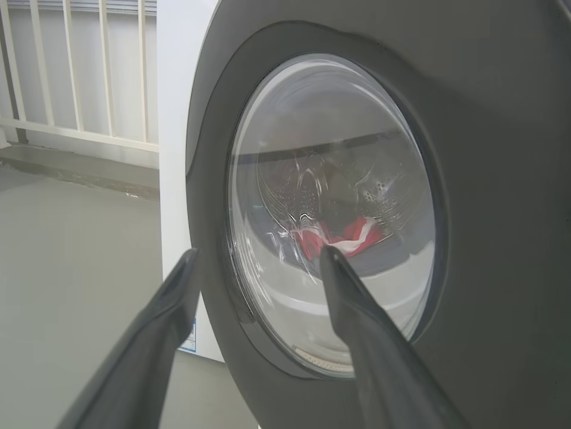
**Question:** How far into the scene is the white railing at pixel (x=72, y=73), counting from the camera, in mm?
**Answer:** 1338

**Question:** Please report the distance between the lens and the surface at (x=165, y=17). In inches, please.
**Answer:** 15.6

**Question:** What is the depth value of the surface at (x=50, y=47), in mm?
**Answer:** 1308

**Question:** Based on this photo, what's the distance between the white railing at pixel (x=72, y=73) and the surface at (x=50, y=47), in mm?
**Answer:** 160

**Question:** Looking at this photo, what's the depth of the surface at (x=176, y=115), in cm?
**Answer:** 43.1

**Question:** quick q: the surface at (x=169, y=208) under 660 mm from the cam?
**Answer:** Yes.

